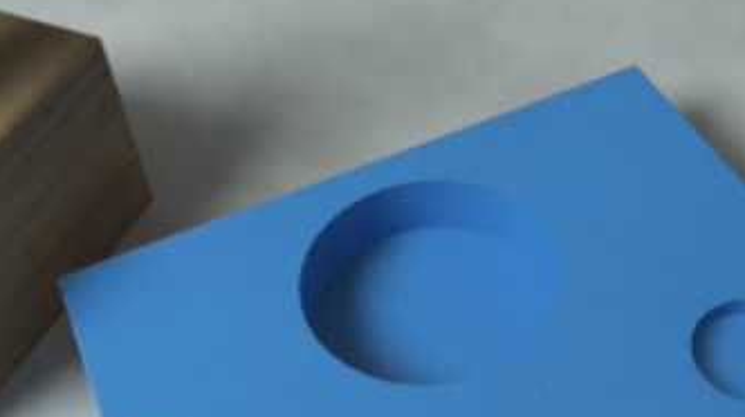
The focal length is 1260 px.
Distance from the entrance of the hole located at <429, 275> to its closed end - 12mm
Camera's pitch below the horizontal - 47 deg
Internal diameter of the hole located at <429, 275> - 42mm
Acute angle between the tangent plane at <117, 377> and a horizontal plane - 0 deg
